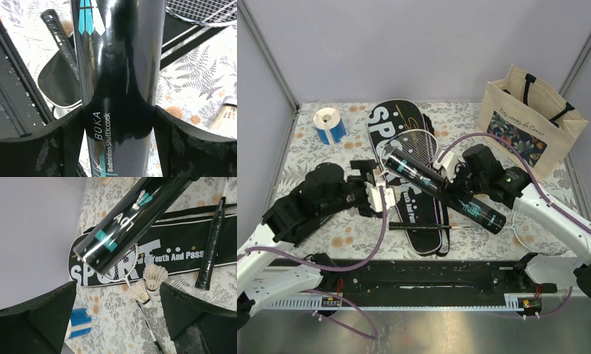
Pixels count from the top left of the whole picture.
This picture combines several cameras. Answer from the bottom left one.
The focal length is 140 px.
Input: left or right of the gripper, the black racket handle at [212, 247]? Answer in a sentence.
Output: With the gripper as reference, the black racket handle at [212, 247] sits to the right.
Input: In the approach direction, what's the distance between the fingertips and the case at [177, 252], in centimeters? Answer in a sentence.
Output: The fingertips would draw level with the case at [177, 252] after a forward move of 19.4 centimeters.
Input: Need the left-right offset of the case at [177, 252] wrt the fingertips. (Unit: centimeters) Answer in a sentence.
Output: The lateral offset of the case at [177, 252] from the gripper fingertips is 15.6 centimeters to the right.
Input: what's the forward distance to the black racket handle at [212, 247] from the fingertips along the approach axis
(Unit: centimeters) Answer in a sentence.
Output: The along-axis distance from the fingertips to the black racket handle at [212, 247] works out to 15.1 centimeters.
